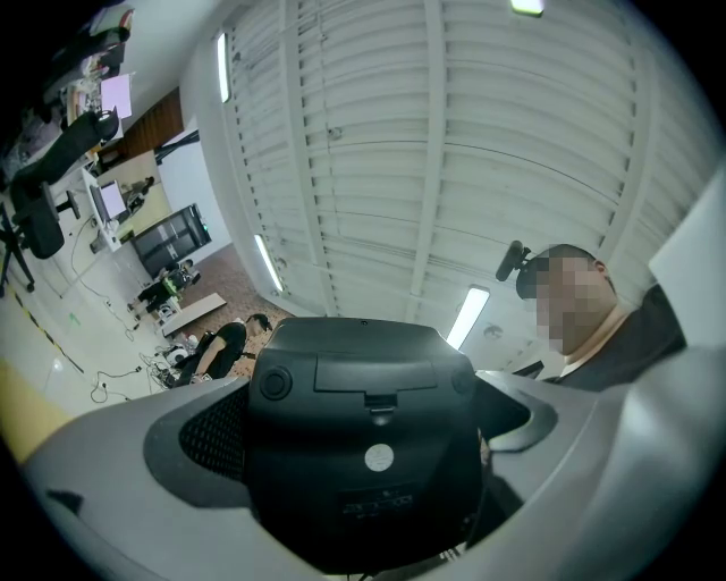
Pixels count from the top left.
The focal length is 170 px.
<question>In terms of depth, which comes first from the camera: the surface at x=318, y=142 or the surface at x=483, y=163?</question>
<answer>the surface at x=483, y=163</answer>
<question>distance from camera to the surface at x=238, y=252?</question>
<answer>about 3.23 m</answer>
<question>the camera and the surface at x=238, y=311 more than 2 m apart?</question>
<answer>yep</answer>
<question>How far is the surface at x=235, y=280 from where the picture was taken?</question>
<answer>about 4.60 m</answer>
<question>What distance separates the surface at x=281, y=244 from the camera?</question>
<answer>about 2.96 m</answer>
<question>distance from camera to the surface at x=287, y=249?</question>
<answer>about 2.95 m</answer>
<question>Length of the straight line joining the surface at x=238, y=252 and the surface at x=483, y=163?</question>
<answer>about 4.38 m</answer>
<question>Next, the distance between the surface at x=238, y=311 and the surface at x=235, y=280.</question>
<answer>about 1.63 m</answer>
